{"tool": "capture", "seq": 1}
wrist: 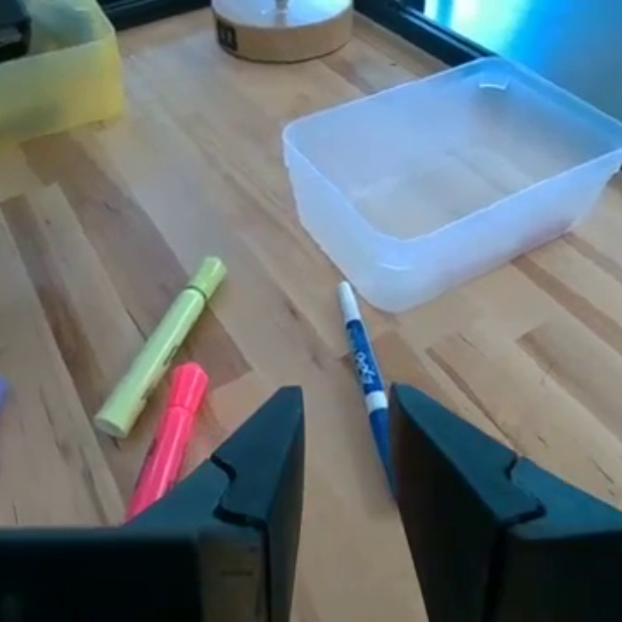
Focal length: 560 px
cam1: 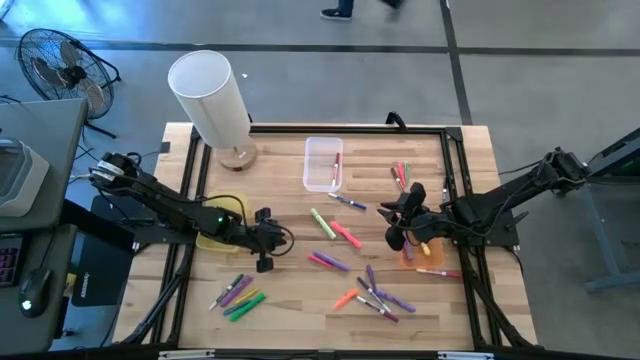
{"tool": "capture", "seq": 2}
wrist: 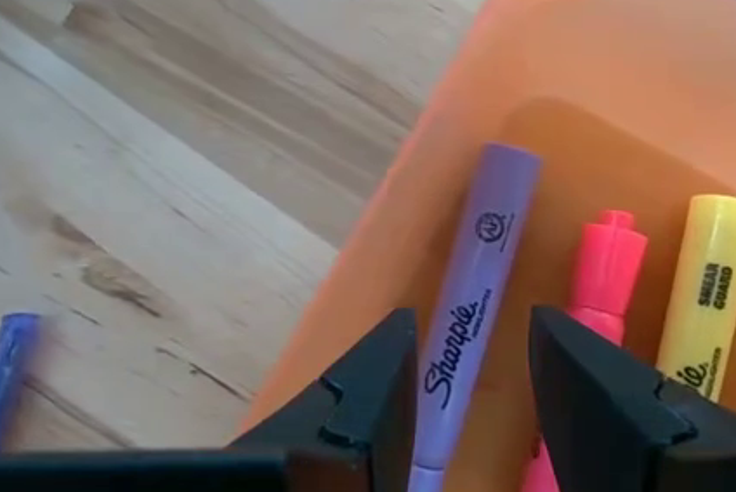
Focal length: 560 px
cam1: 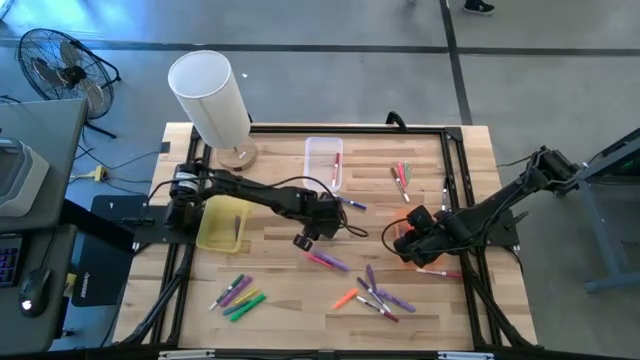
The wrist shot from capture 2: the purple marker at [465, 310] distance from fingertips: 4.6 cm
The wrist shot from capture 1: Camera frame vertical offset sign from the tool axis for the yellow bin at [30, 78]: up
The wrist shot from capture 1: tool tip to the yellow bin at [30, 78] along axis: 36.1 cm
